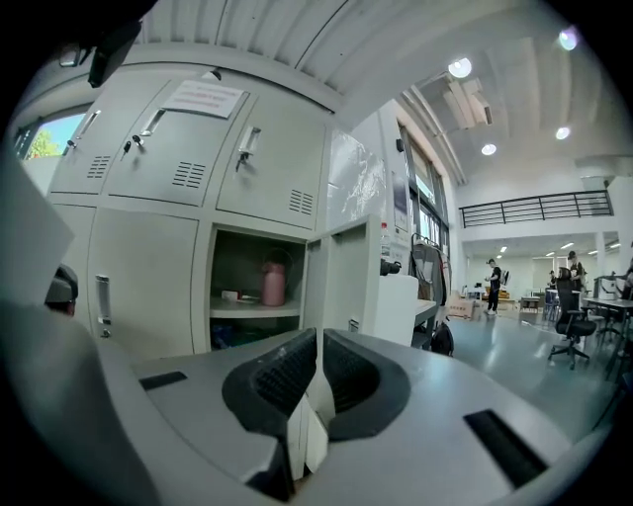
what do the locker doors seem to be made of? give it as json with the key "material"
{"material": "metal"}
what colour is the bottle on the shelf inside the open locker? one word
pink
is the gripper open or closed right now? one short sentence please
it looks closed or nearly closed, with the two black finger pads close together.
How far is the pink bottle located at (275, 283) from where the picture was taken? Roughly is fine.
48 cm
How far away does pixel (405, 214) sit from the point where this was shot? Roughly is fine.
161 cm
